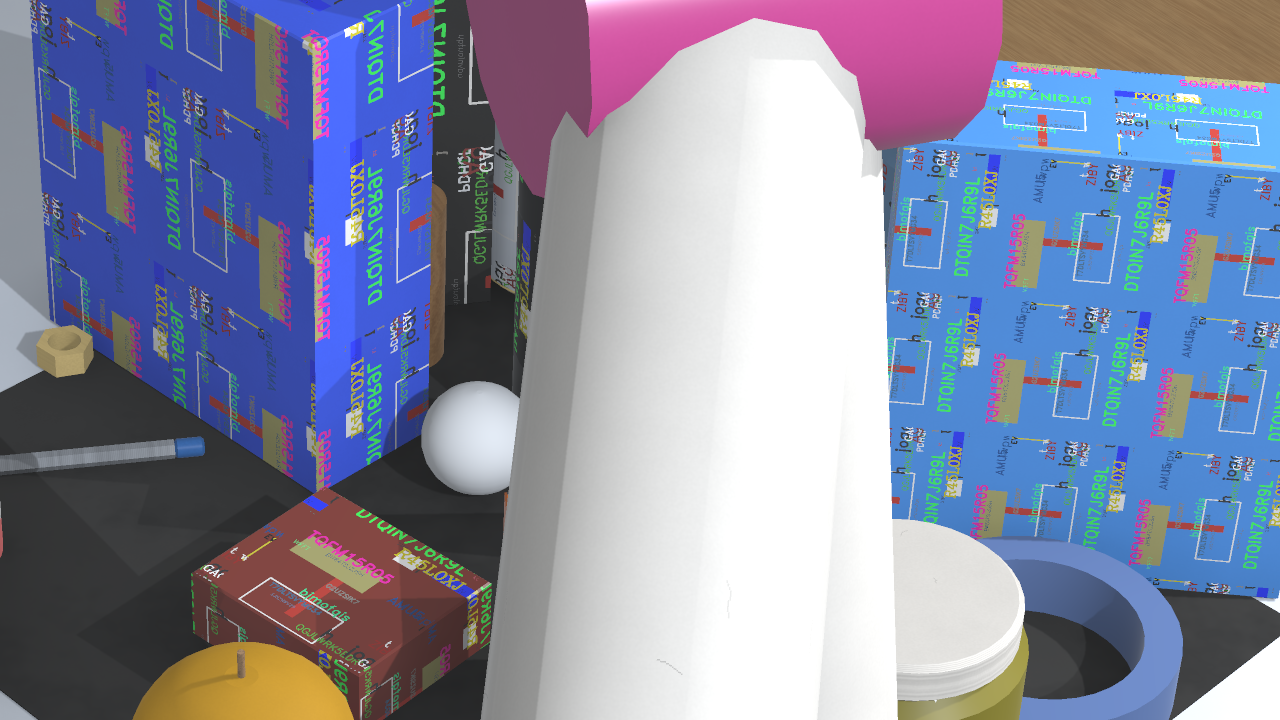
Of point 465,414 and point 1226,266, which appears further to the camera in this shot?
point 465,414

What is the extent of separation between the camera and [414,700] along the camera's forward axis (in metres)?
1.203

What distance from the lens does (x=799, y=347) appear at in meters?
0.764

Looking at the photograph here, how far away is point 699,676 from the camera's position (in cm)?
72.3

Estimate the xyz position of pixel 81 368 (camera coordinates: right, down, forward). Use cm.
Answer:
(-21.8, 0.3, 134.6)

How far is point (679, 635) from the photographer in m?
0.726

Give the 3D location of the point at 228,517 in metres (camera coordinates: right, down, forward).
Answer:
(-0.153, 0.059, 1.280)

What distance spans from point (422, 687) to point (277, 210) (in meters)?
0.179

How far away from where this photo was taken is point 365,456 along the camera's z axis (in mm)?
1305

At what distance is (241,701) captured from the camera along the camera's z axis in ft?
3.595

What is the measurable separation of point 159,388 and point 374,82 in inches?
7.56

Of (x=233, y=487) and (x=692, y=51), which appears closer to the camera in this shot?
(x=692, y=51)

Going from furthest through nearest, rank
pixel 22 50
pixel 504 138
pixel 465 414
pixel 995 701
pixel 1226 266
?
pixel 22 50
pixel 465 414
pixel 1226 266
pixel 995 701
pixel 504 138

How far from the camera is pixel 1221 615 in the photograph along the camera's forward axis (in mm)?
1262

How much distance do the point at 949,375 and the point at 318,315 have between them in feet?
0.749

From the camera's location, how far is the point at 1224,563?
1.263 meters

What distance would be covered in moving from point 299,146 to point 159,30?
2.97 inches
